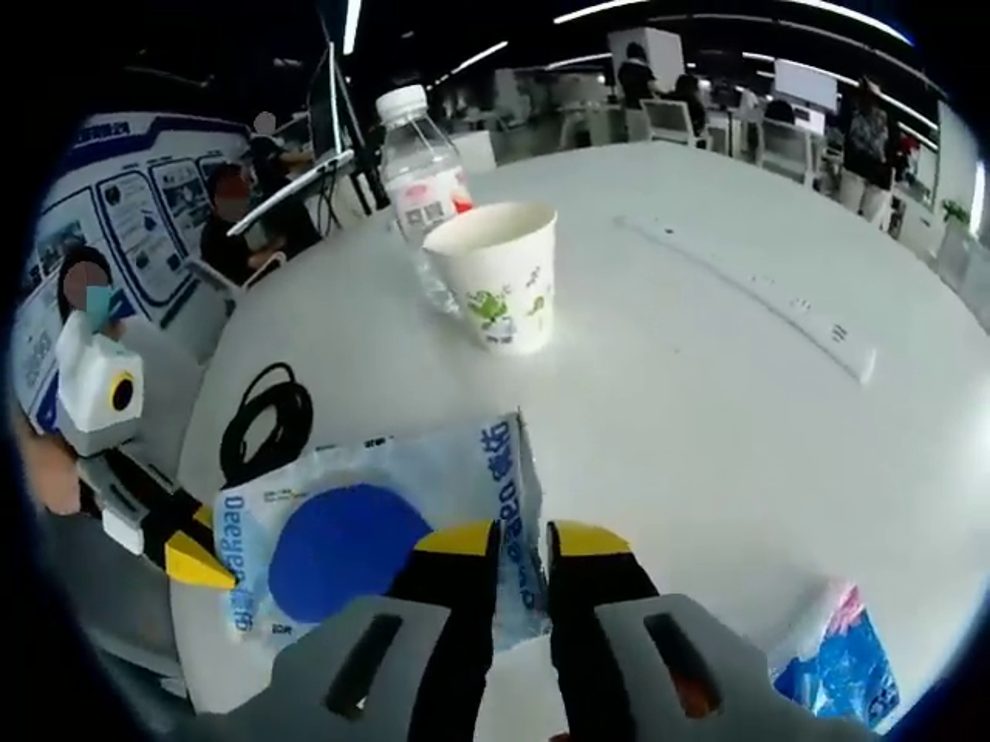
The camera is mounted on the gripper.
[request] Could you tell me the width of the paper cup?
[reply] 2.5 inches
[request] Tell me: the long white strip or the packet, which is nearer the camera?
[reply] the packet
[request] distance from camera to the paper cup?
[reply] 6.3 inches
